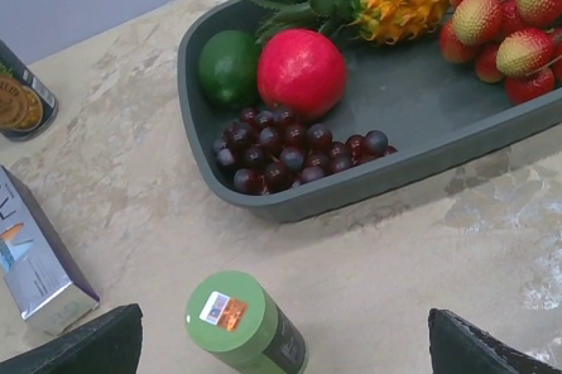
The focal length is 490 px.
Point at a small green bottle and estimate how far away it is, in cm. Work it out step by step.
Pixel: (234, 320)
Edges: (220, 360), (275, 304)
Size in the image = √((275 - 220)² + (360 - 304)²) = 78 px
Real size ≈ 4.4 cm
Distance from the camera = focal length × real size / size in the image = 490 × 4.4 / 78 = 27.6 cm
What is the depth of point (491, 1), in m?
0.368
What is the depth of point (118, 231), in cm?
46.4
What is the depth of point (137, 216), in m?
0.467
